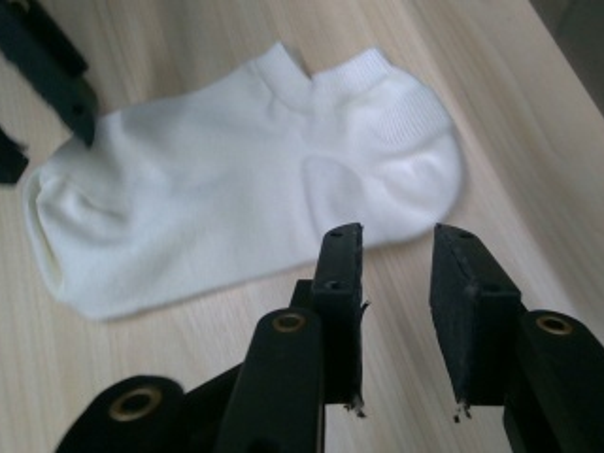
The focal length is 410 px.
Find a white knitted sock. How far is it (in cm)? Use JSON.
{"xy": [225, 170], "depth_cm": 16.0}
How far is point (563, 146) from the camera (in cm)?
15.0
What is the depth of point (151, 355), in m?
0.145
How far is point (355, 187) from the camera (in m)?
0.152
